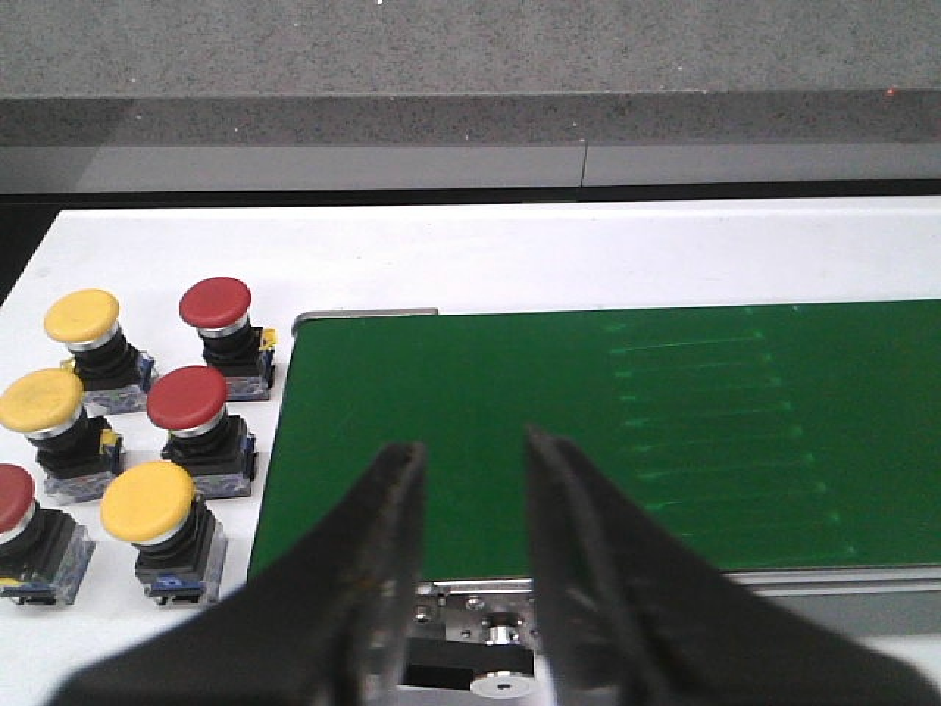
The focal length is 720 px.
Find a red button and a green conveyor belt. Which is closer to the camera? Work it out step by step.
Red button: pixel (213, 302), depth: about 39.4 cm
Green conveyor belt: pixel (772, 430), depth: about 33.7 cm
Depths: 33.7 < 39.4
Closer to the camera: green conveyor belt
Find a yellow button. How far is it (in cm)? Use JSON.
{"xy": [44, 397], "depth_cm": 34.9}
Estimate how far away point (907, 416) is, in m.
0.34
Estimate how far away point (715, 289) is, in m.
0.50
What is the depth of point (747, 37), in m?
0.55
